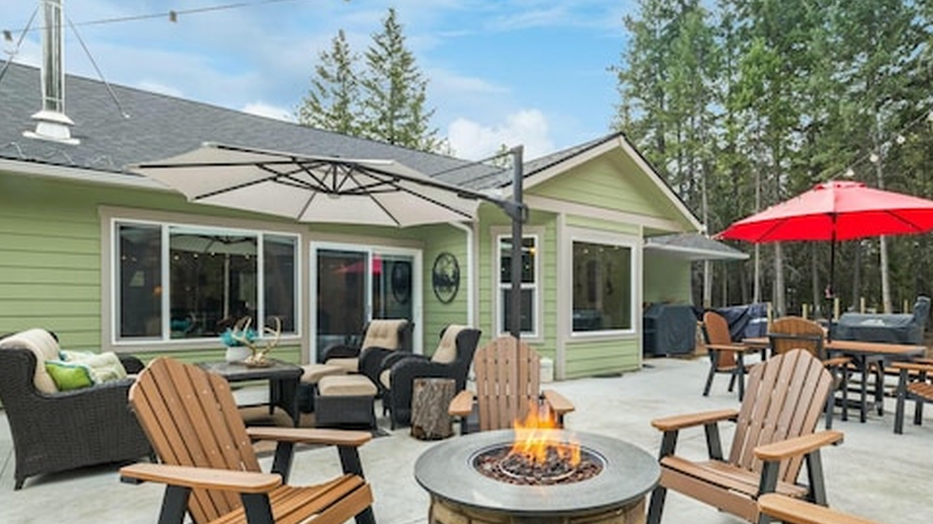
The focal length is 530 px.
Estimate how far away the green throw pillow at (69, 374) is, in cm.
370.5
